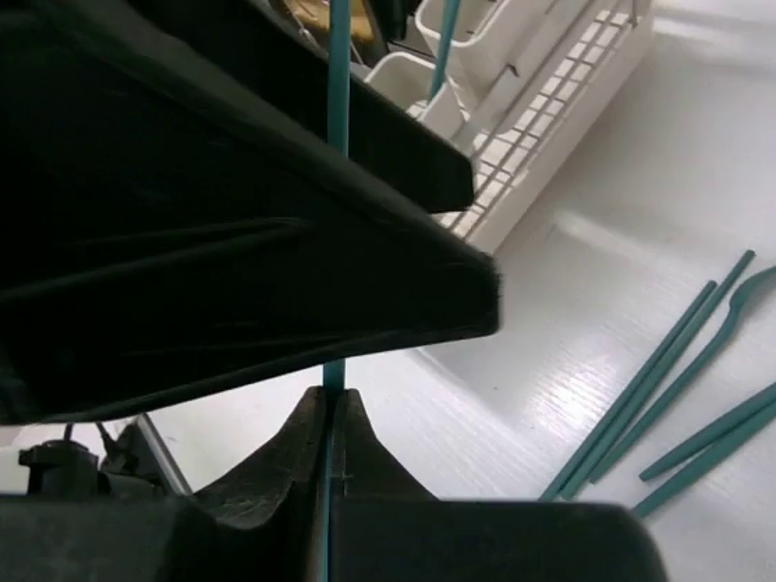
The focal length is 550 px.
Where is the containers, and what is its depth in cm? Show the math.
Location: (415, 87)
Opposite edges: (380, 60), (462, 119)
Size in the image = sqrt((462 - 380)^2 + (119 - 60)^2) = 101 px
Actual size ≈ 5.4 cm
Distance = focal length * actual size / size in the image = 550 * 5.4 / 101 = 29.4 cm
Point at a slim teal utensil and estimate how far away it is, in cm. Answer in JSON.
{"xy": [339, 71], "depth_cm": 12.0}
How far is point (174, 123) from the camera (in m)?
0.077
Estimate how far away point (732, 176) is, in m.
0.345
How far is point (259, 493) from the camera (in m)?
0.078
